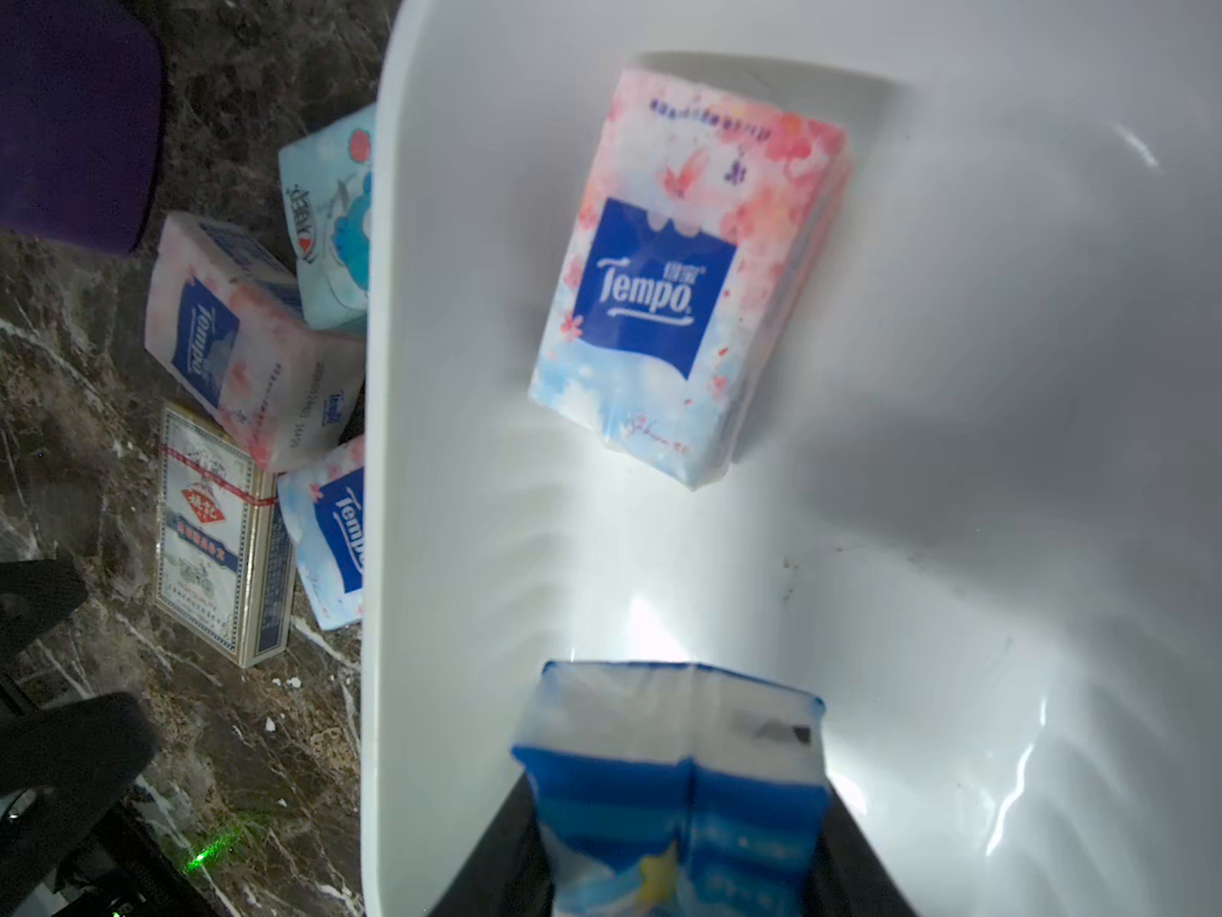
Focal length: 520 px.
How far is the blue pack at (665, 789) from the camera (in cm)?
6.8
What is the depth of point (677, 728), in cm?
7.0
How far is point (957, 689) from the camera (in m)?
0.13
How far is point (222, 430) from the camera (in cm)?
19.2
